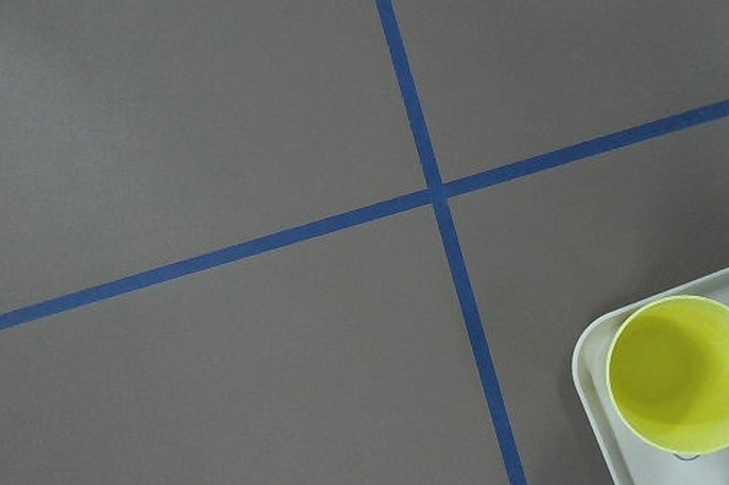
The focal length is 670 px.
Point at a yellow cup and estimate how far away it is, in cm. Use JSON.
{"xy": [689, 373], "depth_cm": 40.1}
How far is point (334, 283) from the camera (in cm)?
43.5
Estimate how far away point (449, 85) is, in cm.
43.6
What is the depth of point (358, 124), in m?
0.441
